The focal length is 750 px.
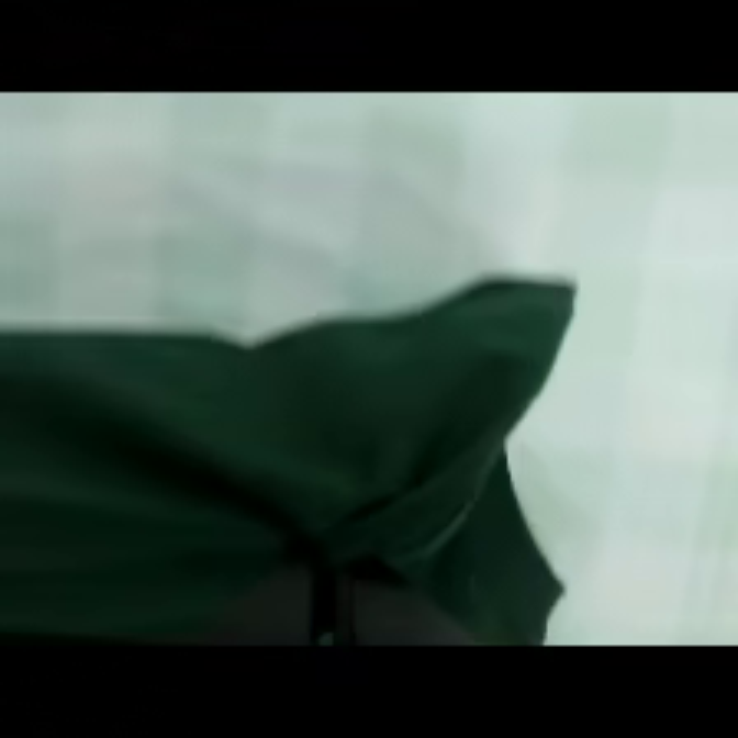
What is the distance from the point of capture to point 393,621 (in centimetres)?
14.1

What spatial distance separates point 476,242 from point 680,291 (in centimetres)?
8.9

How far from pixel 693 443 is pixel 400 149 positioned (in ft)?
0.580

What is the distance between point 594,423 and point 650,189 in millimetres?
98

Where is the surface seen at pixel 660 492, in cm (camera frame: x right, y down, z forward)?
(14.8, 3.6, 32.9)

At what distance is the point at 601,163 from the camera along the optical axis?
0.307 m

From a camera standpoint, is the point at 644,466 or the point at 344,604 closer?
the point at 344,604

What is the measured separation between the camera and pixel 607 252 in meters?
0.313

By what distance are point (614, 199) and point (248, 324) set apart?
159 millimetres

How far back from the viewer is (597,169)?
307mm

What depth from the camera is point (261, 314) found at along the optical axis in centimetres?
30.2

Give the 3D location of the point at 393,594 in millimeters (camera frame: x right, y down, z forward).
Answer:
(15, 37, 153)

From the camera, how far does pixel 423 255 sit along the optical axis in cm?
30.7

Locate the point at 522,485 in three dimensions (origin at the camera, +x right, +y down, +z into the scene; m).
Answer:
(0.085, 0.032, 0.318)

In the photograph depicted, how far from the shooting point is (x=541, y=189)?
0.309m

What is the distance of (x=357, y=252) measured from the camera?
0.305 meters

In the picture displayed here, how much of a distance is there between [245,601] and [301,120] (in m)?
0.210

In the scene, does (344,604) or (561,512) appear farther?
(561,512)

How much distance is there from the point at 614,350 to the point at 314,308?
12.8cm

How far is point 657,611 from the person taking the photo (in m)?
0.336

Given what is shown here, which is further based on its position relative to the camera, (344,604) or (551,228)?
(551,228)
